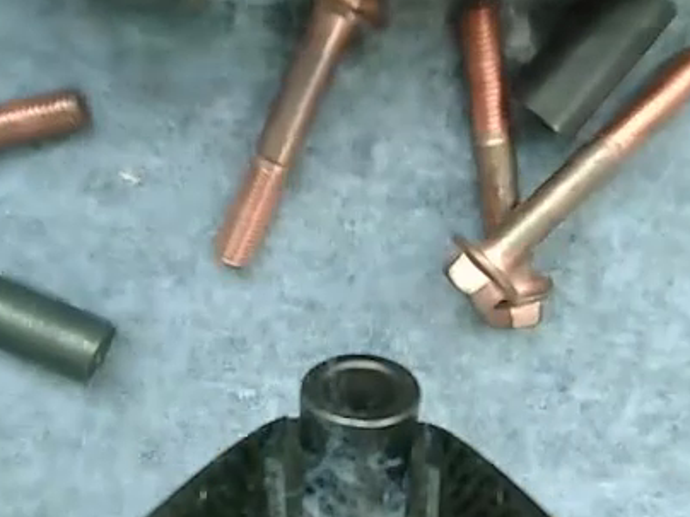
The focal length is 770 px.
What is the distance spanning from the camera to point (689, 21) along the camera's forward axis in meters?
0.168

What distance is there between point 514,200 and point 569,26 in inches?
1.53

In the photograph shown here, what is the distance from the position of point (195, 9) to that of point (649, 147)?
108 mm

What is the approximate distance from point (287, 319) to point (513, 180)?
0.069 m

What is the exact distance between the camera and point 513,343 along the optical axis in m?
0.200

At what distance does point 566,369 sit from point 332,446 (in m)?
0.113

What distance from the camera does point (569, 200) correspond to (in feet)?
0.548

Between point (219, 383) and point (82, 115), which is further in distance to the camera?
point (219, 383)

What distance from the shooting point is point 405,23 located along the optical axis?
0.173 metres

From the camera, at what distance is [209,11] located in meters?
0.175

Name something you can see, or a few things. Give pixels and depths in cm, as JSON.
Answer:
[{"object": "flanged bolt", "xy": [581, 190], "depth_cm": 16.7}, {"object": "dark sleeve", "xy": [359, 480], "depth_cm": 10.7}, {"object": "lone bolt", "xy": [296, 103], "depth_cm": 17.3}]

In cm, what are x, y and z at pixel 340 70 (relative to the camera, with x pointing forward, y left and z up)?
(17.7, 0.1, 4.2)

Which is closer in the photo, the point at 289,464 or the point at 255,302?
the point at 289,464

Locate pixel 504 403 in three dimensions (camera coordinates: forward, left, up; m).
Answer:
(0.207, -0.044, -0.040)

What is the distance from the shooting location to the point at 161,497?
226 millimetres

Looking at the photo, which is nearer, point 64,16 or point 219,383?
point 64,16

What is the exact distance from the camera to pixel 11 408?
21.8 centimetres

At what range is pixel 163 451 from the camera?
22.0cm
